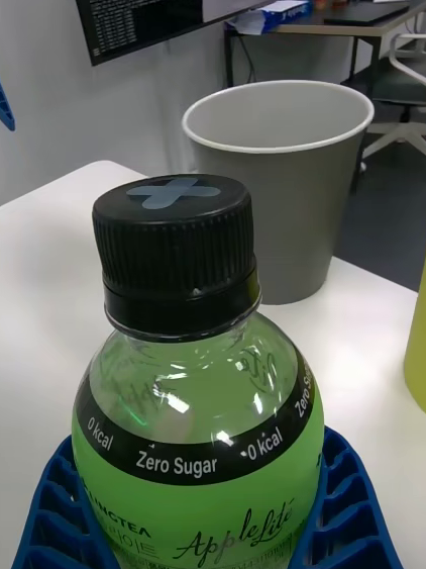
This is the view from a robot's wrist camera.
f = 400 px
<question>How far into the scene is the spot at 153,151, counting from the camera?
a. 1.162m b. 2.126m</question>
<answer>b.</answer>
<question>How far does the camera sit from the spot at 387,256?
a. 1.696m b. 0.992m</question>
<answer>a.</answer>
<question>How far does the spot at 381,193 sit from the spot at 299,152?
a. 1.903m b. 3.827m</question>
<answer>a.</answer>
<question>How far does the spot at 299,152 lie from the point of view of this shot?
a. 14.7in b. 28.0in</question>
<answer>a.</answer>
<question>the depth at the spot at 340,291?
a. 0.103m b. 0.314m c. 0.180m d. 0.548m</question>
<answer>d.</answer>
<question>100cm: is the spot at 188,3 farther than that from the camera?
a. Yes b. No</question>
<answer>a.</answer>
